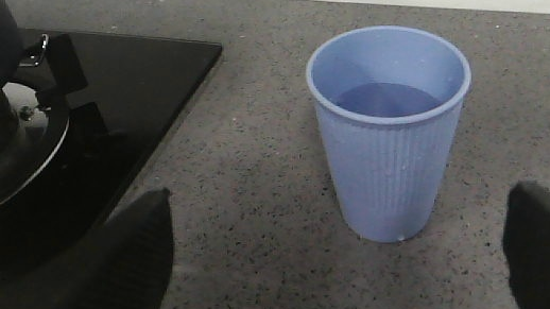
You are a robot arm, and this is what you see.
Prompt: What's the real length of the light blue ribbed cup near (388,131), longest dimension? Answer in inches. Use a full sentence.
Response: The span of the light blue ribbed cup near (388,131) along its longest direction is 4.7in.

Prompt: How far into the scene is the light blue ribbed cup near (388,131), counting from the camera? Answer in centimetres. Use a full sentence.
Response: Relative to the camera, the light blue ribbed cup near (388,131) sits at a depth of 23.4cm.

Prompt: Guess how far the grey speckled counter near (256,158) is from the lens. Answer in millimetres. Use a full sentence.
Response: The estimated depth of the grey speckled counter near (256,158) from the camera is 369mm.

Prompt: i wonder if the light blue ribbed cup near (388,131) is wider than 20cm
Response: no

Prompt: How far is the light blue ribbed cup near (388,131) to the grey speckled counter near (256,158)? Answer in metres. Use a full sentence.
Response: From the light blue ribbed cup near (388,131) to the grey speckled counter near (256,158) it is 0.161m.

